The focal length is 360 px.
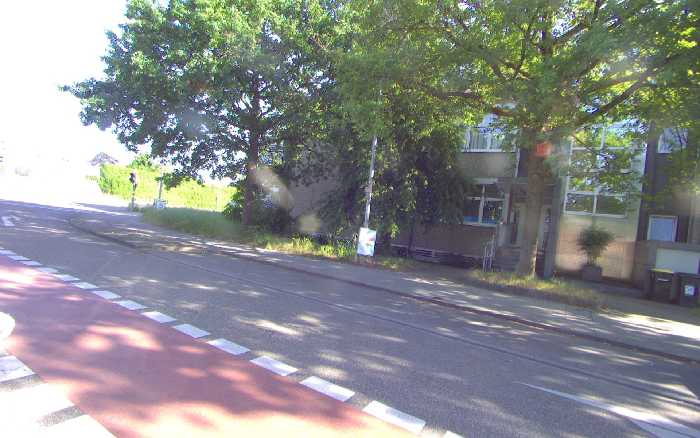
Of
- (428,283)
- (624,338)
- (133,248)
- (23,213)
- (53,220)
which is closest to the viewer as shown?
(624,338)

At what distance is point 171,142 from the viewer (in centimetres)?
1795

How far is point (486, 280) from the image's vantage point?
10543mm

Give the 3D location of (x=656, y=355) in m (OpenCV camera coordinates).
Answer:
(5.18, 2.07, 6.11)

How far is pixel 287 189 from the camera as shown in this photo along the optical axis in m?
25.7

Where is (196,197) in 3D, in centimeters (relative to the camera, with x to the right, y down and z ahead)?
(-3235, -630, 7515)

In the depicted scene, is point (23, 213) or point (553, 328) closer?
point (553, 328)

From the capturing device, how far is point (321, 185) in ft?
79.5

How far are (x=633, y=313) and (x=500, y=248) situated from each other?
7479 millimetres

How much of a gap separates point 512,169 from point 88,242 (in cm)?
1574

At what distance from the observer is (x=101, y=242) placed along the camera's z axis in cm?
1163

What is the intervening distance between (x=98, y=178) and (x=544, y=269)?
67.4 metres

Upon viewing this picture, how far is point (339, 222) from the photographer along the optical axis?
48.8 ft

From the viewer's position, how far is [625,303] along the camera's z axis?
423 inches

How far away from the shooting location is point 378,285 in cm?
915

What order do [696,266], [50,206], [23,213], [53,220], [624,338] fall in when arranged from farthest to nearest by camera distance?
[50,206] → [23,213] → [53,220] → [696,266] → [624,338]

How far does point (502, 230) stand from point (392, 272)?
6.52m

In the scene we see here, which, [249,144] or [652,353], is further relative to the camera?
[249,144]

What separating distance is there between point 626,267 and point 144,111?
21377 millimetres

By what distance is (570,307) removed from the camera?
891 centimetres

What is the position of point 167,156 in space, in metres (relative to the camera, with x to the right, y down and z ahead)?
(-10.23, -3.88, 19.97)

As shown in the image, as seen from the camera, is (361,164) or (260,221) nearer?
(361,164)

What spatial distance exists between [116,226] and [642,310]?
1983cm
